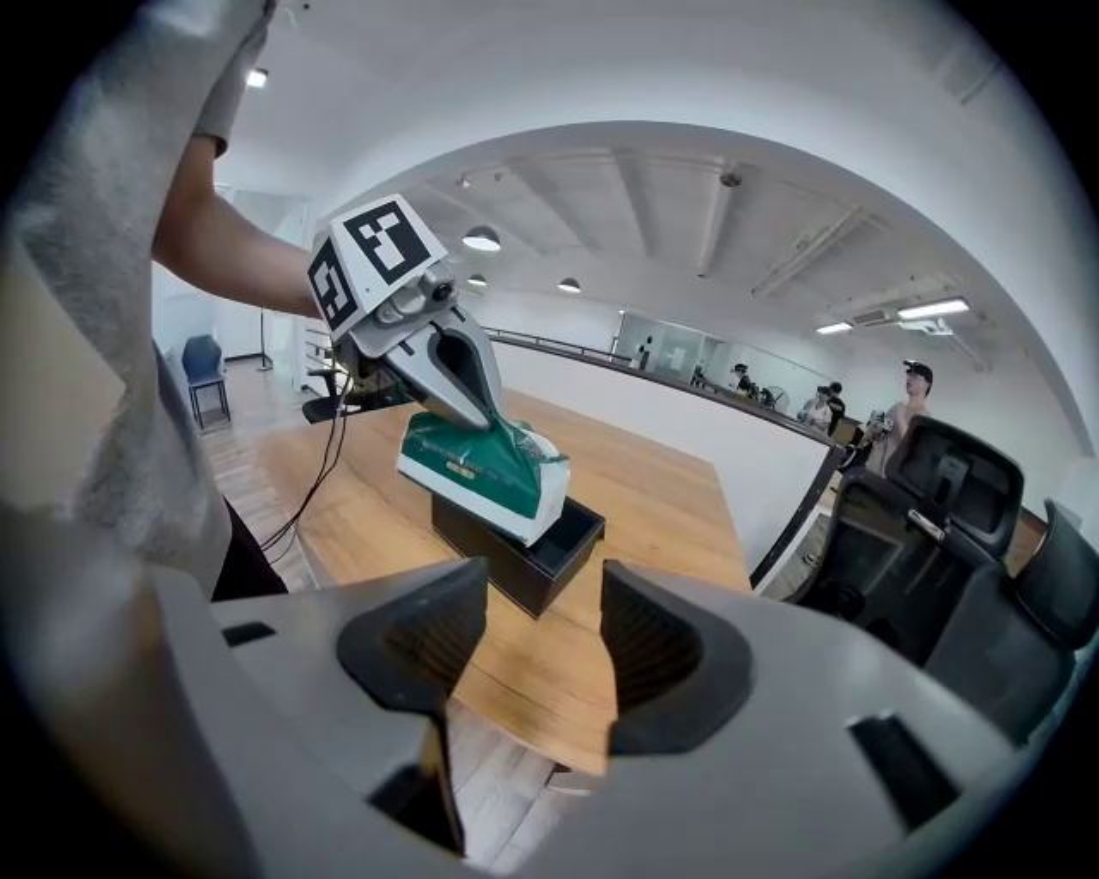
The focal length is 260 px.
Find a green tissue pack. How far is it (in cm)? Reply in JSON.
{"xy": [505, 474], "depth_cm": 20.3}
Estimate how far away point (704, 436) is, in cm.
95.1
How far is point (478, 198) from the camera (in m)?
3.613
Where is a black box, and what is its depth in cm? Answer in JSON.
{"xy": [536, 572], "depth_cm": 24.9}
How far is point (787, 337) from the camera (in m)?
4.375
